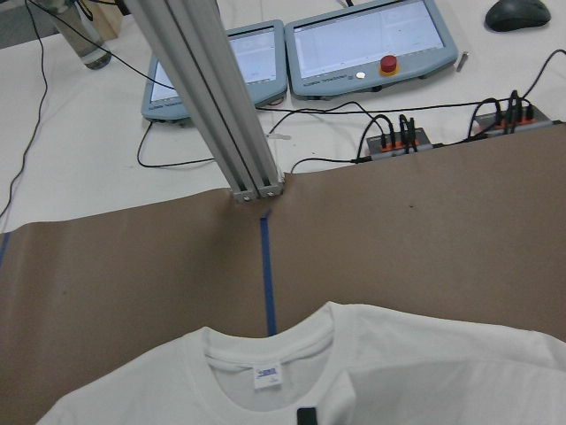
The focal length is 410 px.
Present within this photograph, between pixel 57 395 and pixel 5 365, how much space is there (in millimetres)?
93

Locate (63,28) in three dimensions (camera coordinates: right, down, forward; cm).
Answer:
(-48.9, -40.4, 90.3)

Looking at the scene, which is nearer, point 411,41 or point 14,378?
point 14,378

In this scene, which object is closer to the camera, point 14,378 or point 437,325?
point 437,325

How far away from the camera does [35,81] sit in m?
1.001

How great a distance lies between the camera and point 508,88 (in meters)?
0.693

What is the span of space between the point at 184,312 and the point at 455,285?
0.312 m

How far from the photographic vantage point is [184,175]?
0.747 meters

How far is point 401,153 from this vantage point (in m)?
0.622

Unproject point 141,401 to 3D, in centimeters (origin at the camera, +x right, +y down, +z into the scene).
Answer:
(-15.5, 20.8, 44.7)

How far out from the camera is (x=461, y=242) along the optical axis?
465mm

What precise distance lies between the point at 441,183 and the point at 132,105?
2.192 ft

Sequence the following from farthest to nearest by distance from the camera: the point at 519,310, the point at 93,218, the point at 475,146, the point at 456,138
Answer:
the point at 456,138 > the point at 93,218 > the point at 475,146 > the point at 519,310

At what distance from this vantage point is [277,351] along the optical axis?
1.455ft

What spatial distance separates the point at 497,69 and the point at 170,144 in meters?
0.613

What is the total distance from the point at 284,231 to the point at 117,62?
71.1 cm

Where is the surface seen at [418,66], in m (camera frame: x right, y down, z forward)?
(0.236, -0.253, 0.717)

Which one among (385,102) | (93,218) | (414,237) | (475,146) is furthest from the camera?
(385,102)

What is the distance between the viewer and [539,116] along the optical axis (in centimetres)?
61.6

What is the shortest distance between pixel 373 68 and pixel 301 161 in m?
0.229

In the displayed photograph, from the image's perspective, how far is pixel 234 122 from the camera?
0.431 meters

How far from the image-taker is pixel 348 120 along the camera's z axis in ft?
2.393
